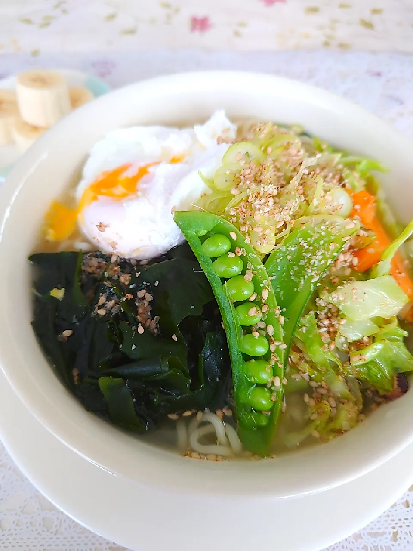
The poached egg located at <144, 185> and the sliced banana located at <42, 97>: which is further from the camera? sliced banana
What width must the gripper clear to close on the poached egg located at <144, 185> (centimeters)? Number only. 5.0
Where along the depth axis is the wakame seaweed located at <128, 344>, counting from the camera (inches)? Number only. 8.1
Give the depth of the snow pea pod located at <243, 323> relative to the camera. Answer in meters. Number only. 0.201
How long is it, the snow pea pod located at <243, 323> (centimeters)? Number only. 8.0
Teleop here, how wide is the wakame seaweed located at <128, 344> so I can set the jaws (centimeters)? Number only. 6.5
